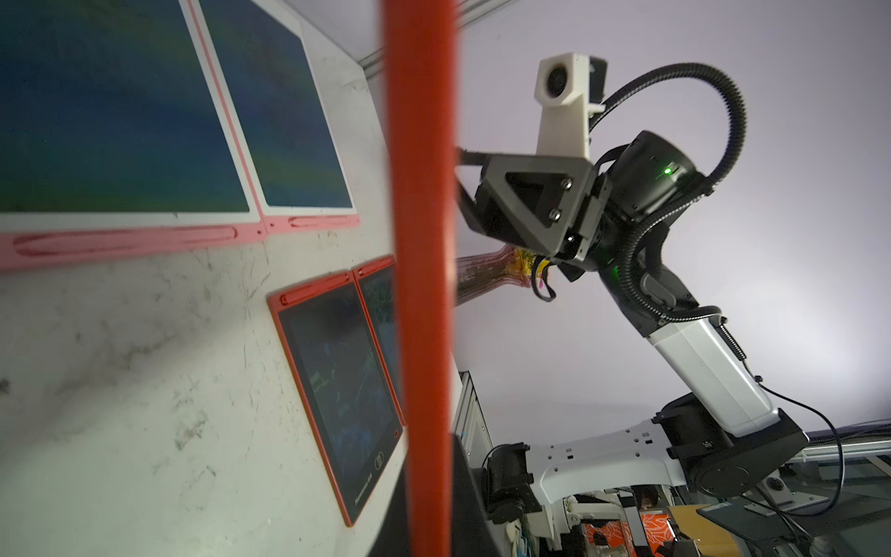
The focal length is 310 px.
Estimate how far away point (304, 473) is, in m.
0.274
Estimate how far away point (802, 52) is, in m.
0.542
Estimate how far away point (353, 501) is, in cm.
31.6
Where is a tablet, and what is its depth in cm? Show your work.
Location: (329, 345)
Opposite edges: (308, 283), (376, 482)
Size in pixels = √((376 - 308)² + (482 - 283)²) = 210 px
True size ≈ 22.5 cm
Distance = focal length · true size / size in pixels = 310 · 22.5 / 210 = 33.2 cm
